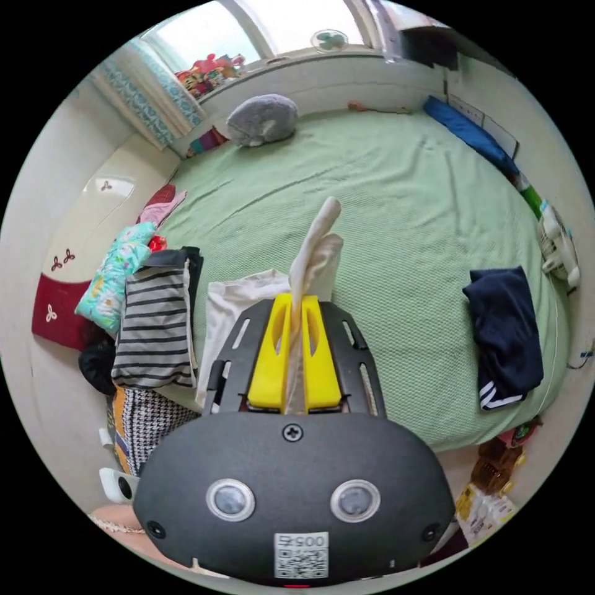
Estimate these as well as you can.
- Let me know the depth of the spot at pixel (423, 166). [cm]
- roughly 36.3 cm
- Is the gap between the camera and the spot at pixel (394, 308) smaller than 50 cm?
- yes
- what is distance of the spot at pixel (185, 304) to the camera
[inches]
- roughly 15.0 in
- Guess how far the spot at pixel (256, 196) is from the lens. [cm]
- roughly 50.6 cm
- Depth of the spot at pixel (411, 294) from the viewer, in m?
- roughly 0.284 m
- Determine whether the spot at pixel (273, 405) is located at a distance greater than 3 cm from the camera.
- yes
